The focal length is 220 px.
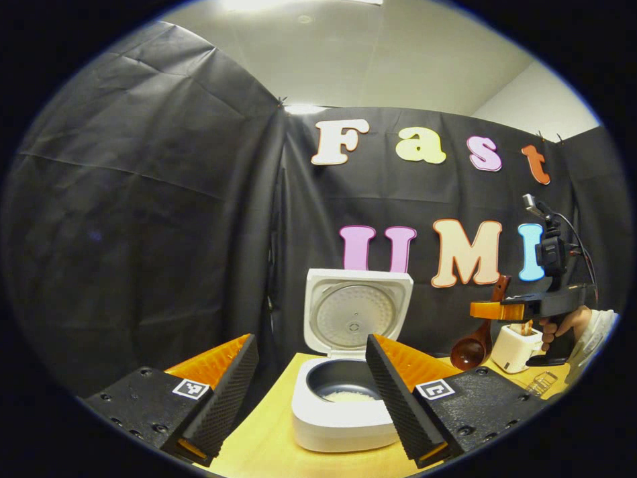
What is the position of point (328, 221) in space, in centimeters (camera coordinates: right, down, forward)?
(4.2, -8.1, 89.0)

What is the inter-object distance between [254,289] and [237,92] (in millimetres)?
842

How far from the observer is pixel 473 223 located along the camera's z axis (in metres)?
0.685

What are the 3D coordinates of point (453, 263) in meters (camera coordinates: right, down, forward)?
(0.509, 0.102, 0.691)

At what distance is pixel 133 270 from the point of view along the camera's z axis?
0.317 metres

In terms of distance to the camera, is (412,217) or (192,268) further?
(412,217)

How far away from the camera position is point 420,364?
0.295 feet

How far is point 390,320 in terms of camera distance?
42.5 centimetres

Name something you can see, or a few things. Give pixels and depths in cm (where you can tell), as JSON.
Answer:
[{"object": "white chopstick holder", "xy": [515, 347]}, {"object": "rice cooker", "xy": [344, 387], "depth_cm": 40.9}, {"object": "desk", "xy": [260, 448]}]

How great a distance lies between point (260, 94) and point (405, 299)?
1033 millimetres

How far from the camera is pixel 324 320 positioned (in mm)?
440

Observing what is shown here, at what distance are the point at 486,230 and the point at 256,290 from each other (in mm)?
935

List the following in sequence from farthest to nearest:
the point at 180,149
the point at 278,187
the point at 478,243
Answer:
1. the point at 278,187
2. the point at 478,243
3. the point at 180,149

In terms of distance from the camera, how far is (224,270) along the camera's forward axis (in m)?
0.616

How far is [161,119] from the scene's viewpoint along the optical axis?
32.0cm

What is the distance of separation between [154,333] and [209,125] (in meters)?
0.645

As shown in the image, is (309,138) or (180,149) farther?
(309,138)

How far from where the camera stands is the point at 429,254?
72.4 centimetres
